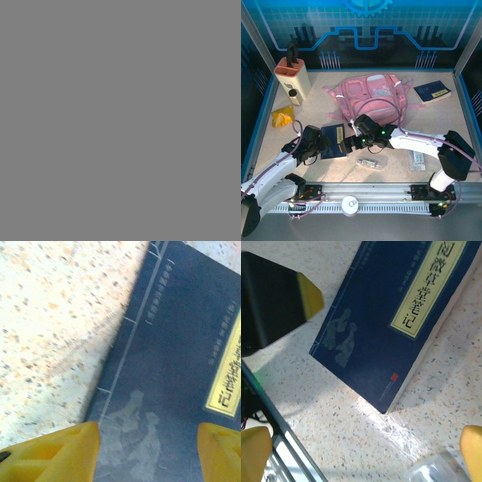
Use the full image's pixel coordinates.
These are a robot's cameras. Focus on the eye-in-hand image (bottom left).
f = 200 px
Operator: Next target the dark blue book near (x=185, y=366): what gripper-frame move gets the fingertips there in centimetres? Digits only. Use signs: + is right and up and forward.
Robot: 2.8, 0.1, 6.4
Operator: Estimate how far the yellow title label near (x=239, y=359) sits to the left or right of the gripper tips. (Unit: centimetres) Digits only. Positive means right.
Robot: 7.7
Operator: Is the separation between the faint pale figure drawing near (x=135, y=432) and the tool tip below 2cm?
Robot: No.
